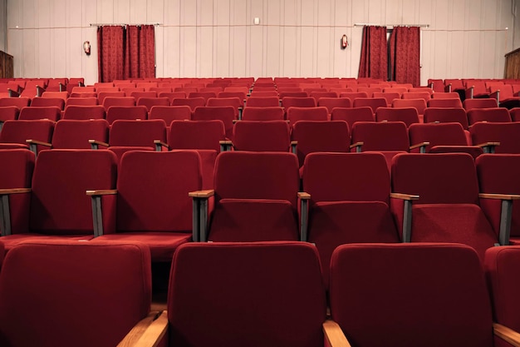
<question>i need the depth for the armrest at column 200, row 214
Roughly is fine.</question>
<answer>It's 381 cm away.</answer>
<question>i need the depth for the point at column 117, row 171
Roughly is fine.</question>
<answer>It's 420 cm away.</answer>
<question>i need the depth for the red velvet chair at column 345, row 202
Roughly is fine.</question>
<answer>It's 395 cm away.</answer>
